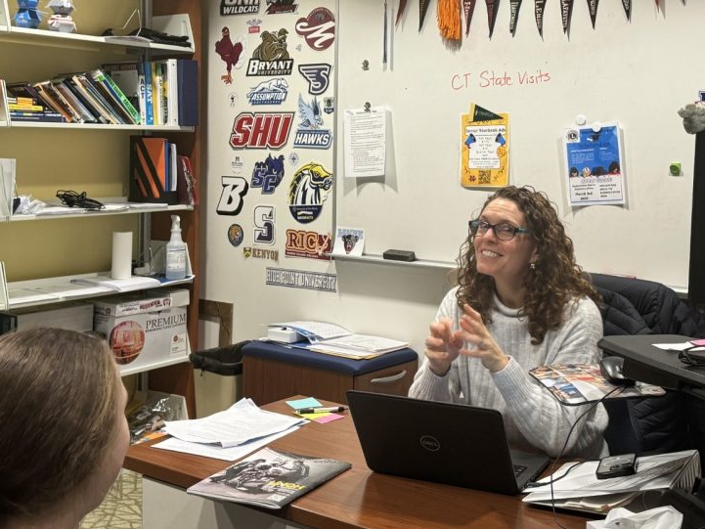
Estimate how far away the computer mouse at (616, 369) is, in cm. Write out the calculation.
Edge pixels: (606, 356), (624, 387)
Actual size: about 6.3 cm
Size in pixels = sqrt((624 - 606)^2 + (387 - 356)^2) = 36 px
Focal length: about 950 px
Depth = focal length * actual size / size in pixels = 950 * 6.3 / 36 = 166.2 cm
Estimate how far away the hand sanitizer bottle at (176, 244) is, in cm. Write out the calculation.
Edge pixels: (178, 215), (177, 279)
Actual size: about 29.9 cm
Size in pixels = sqrt((178 - 177)^2 + (279 - 215)^2) = 64 px
Depth = focal length * actual size / size in pixels = 950 * 29.9 / 64 = 443.8 cm
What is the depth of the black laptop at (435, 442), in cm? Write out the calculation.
Edge pixels: (354, 429), (549, 460)
Actual size: about 37.2 cm
Size in pixels = sqrt((549 - 354)^2 + (460 - 429)^2) = 197 px
Depth = focal length * actual size / size in pixels = 950 * 37.2 / 197 = 179.4 cm
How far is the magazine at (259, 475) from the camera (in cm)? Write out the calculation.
Edge pixels: (188, 491), (350, 464)
Actual size: about 32.2 cm
Size in pixels = sqrt((350 - 188)^2 + (491 - 464)^2) = 164 px
Depth = focal length * actual size / size in pixels = 950 * 32.2 / 164 = 186.5 cm
